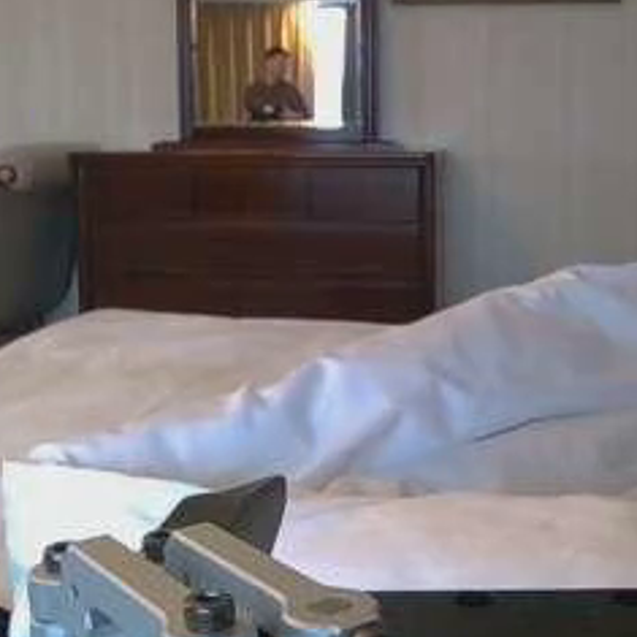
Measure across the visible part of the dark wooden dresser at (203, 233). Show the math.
True size ≈ 107.8 cm
Edges: (79, 233), (435, 233)
Size in pixels = 435 − 79 = 356 px
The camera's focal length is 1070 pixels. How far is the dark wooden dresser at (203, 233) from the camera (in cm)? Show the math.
Depth = focal length × true size ÷ size in pixels = 1070 × 107.8 ÷ 356 = 324.0 cm
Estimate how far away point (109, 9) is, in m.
3.56
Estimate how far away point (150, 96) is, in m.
3.60
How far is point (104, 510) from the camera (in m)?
0.51
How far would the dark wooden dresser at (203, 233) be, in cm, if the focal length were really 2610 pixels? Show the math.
Depth = focal length × true size ÷ size in pixels = 2610 × 107.8 ÷ 356 = 790.3 cm
